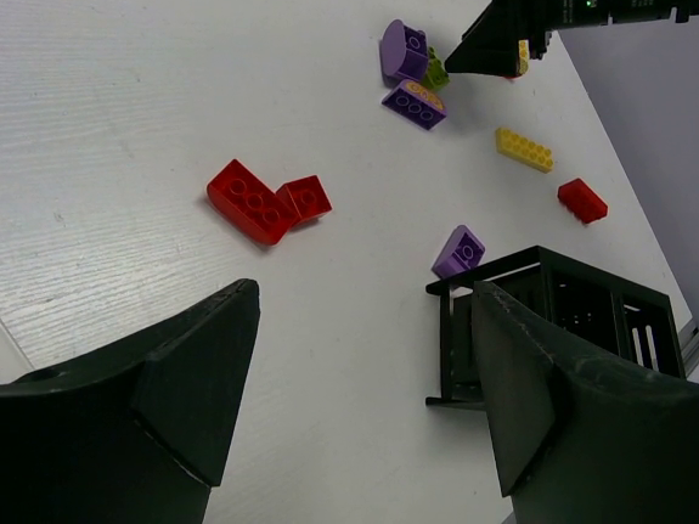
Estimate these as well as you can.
Q: With 12 o'clock as straight ahead, which is closer to the direction of the purple lego at (x=463, y=251) for a viewer in front of the camera looking back at it: 9 o'clock or 3 o'clock?
A: 9 o'clock
Q: If the gripper's shell got scuffed by the purple lego at (x=463, y=251), which side, left or right in the camera's view, would the scuff most likely be on?
A: right
